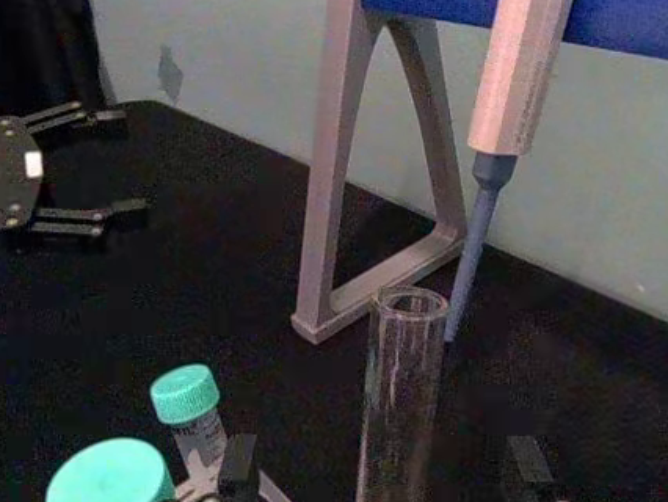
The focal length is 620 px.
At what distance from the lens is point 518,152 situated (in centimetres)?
25.4

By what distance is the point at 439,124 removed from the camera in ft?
1.36

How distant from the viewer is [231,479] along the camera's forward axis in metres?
0.15

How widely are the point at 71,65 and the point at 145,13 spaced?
20.4cm

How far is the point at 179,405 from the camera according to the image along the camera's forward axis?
0.679 feet

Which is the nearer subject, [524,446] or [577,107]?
[524,446]

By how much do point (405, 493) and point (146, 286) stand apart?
0.37m

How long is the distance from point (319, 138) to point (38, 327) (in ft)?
0.83

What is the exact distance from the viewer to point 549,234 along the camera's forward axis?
0.45 m

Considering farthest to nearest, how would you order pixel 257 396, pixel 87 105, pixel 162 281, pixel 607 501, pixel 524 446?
1. pixel 87 105
2. pixel 162 281
3. pixel 257 396
4. pixel 607 501
5. pixel 524 446

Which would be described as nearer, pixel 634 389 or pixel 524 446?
pixel 524 446

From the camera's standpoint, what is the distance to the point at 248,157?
67.2 centimetres

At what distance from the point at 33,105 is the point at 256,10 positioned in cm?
50.9

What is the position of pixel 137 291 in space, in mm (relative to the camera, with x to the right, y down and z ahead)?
(-151, 31, 479)

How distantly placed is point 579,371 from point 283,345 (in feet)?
0.62

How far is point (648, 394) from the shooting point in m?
0.35

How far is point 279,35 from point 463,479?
1.476ft

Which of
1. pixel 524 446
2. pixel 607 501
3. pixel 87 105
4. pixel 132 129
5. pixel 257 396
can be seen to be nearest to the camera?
pixel 524 446

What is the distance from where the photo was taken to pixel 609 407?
0.34 metres

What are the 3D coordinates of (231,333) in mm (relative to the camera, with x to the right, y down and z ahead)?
(-70, 57, 428)

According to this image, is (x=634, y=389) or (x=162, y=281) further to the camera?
(x=162, y=281)

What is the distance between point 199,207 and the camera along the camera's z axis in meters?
0.59

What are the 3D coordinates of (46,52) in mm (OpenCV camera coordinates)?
(-412, -284, 896)
